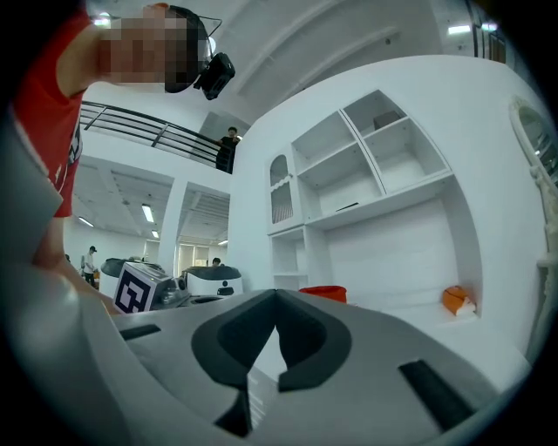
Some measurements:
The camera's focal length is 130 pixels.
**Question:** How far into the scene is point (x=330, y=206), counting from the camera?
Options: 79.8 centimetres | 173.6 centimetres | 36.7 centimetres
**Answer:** 79.8 centimetres

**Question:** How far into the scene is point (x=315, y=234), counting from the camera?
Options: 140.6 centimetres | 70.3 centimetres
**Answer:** 70.3 centimetres

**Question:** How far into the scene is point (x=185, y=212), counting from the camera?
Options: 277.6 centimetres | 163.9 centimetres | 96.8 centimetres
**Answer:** 277.6 centimetres

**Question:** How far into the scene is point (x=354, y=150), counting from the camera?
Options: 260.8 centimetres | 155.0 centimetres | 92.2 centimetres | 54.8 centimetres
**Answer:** 54.8 centimetres

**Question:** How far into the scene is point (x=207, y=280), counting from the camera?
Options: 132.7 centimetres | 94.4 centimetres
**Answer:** 94.4 centimetres

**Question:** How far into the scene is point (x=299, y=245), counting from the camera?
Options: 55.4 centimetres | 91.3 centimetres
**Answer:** 91.3 centimetres

